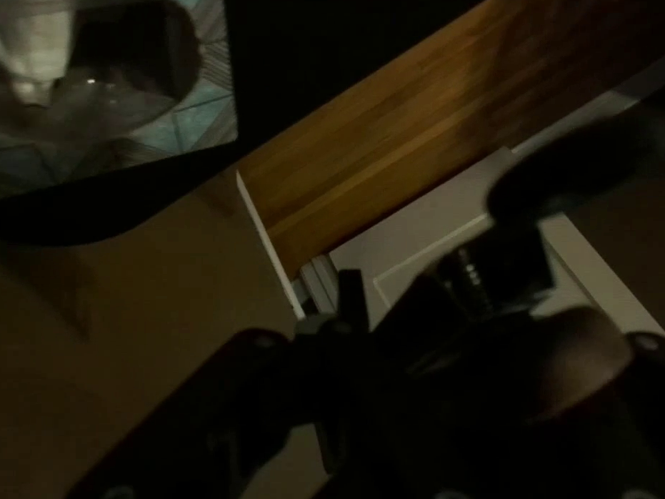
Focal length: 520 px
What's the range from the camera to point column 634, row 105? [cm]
I'd estimate 217.3 centimeters.
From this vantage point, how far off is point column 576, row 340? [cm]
Maybe 11.8 centimeters.
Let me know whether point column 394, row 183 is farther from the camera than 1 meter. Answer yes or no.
yes
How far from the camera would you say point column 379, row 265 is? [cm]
Estimated at 201.1 centimeters.
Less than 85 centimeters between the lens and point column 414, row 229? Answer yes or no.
no
